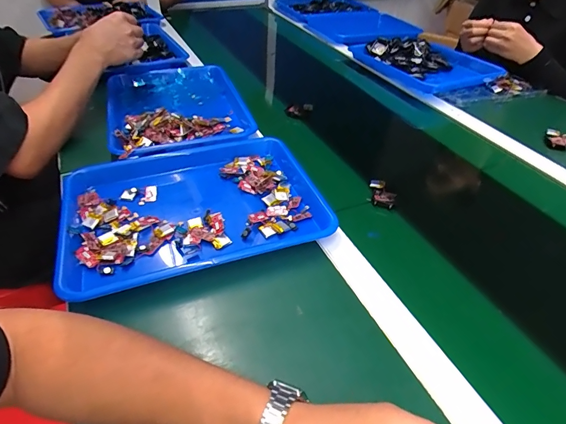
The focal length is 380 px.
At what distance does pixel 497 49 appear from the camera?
0.88m

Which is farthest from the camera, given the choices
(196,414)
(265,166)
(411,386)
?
(265,166)

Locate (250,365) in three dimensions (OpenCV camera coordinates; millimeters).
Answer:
(-32, 150, 366)

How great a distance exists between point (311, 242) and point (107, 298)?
246 millimetres

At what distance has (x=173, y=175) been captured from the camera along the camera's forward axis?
590 mm

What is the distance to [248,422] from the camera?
0.27 meters

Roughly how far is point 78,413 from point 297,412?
175 mm

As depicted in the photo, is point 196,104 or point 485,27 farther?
point 485,27

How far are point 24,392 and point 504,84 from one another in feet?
3.29

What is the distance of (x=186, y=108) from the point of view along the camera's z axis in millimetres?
748

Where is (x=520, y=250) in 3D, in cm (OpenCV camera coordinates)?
(70.7, 11.4, 111.6)

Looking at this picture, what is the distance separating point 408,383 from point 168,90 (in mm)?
714

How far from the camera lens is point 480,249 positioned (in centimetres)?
119.7

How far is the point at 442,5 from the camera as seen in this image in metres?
2.01

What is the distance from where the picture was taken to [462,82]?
844mm

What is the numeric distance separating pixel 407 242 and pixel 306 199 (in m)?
0.19

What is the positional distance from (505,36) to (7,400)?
3.473 ft

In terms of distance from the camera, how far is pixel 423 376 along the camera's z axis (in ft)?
1.40

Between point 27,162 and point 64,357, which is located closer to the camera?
point 64,357

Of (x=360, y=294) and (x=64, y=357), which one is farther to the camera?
(x=360, y=294)

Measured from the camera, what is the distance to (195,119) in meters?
0.68

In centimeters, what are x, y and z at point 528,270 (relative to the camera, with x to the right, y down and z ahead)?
(72.8, 17.3, 111.5)

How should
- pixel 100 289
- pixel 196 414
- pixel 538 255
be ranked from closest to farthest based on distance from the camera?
pixel 196 414
pixel 100 289
pixel 538 255
